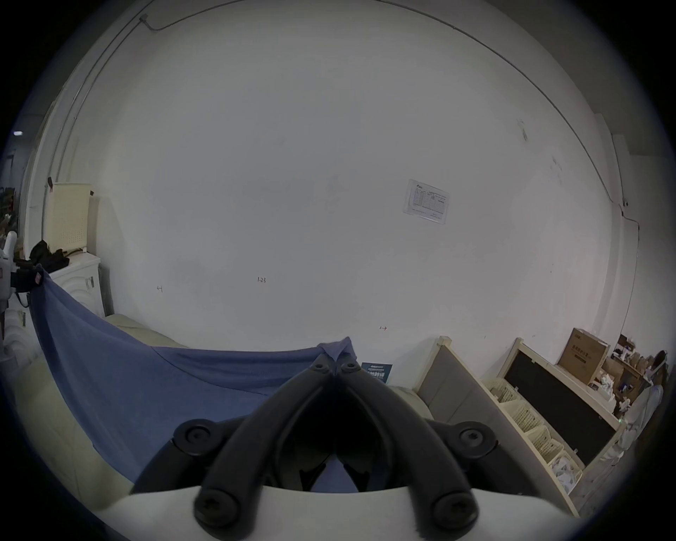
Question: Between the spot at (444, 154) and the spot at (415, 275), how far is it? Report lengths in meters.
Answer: Looks like 0.618 m.

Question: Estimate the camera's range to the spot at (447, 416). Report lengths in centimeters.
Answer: Maybe 62.4 cm.

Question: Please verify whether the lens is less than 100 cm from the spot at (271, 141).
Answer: yes

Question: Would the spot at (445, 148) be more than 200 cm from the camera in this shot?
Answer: no

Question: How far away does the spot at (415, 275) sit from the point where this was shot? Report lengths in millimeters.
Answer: Somewhere near 891 mm.

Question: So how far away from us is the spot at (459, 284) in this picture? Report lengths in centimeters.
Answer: Looks like 90.7 cm.

